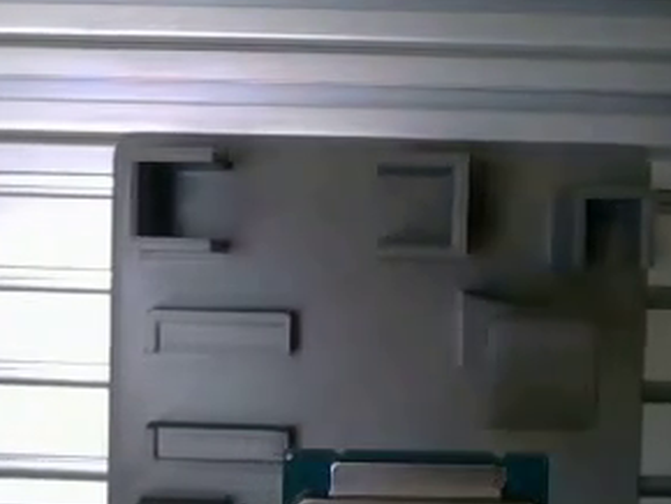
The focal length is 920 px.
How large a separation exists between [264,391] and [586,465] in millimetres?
135

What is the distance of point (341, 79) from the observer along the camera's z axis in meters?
0.379

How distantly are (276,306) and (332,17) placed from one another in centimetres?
12.1

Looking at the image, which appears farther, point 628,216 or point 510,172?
point 510,172

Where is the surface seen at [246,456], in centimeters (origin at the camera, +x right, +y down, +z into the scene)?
(-3.6, 8.2, 36.4)

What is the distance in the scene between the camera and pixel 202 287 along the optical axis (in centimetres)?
37.3

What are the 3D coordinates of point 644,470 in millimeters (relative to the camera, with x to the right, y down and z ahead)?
(128, 91, 375)

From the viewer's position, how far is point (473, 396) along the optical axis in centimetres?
37.1

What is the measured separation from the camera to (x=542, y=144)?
372 mm

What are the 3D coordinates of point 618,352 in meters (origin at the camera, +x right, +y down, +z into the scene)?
(0.116, 0.041, 0.371)

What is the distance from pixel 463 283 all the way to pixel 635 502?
4.54 inches

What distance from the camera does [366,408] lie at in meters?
0.372

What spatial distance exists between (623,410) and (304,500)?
9.84 inches

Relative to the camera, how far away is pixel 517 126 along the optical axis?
0.376 metres

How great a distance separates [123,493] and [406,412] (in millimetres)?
121

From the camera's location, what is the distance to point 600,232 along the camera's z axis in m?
0.352

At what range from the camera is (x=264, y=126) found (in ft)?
1.243

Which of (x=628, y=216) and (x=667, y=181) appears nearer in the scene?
(x=628, y=216)

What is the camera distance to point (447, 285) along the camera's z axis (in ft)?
1.217

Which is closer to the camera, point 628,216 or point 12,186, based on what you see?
point 628,216

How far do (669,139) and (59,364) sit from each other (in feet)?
0.885
